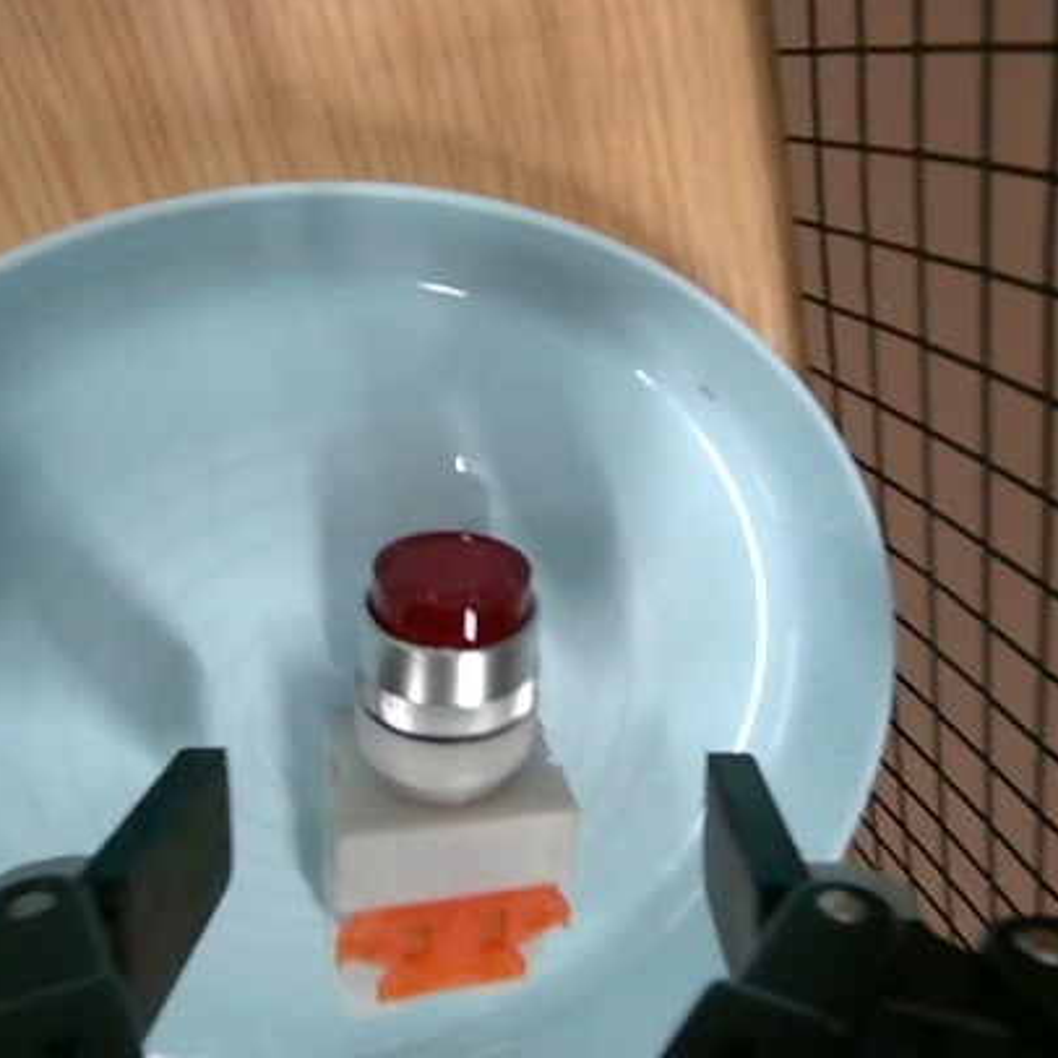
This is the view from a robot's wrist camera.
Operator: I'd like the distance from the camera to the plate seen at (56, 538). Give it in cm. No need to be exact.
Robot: Around 15 centimeters.
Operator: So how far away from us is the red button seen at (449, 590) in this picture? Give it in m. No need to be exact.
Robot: Around 0.15 meters.
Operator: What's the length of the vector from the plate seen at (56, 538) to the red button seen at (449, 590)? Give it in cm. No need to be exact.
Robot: Around 6 centimeters.
